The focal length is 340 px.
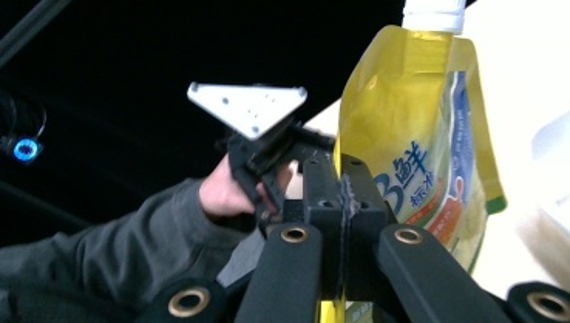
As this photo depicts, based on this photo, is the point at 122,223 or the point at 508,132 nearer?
the point at 508,132

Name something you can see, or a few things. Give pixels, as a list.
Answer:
- yellow-green spout pouch (425, 138)

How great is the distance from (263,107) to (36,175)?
1231mm

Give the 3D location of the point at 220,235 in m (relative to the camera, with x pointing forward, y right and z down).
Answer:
(0.416, -0.079, 0.090)

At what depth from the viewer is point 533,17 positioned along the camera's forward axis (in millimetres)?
403

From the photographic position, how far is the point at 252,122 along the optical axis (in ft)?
0.90

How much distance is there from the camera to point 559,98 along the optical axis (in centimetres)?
32.9

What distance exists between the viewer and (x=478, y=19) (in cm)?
45.6

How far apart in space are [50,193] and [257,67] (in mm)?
873

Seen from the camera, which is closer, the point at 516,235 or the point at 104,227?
the point at 516,235

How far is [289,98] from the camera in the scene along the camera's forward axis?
28.4 cm

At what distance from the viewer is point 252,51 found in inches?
40.37

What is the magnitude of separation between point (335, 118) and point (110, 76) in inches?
31.86

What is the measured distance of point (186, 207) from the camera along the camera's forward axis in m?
0.42

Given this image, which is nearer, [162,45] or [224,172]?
[224,172]

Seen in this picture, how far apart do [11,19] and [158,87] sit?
393mm

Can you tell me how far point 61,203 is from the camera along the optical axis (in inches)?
48.59

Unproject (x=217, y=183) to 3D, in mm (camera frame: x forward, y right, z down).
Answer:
(386, -77, 24)
